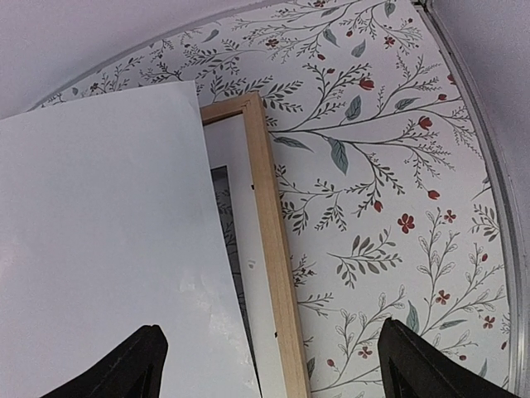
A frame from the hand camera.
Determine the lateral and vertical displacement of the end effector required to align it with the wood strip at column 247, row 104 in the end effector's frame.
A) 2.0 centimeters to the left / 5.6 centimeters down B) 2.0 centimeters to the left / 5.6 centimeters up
B)
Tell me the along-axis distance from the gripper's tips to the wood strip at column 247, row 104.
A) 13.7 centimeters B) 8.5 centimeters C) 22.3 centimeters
C)
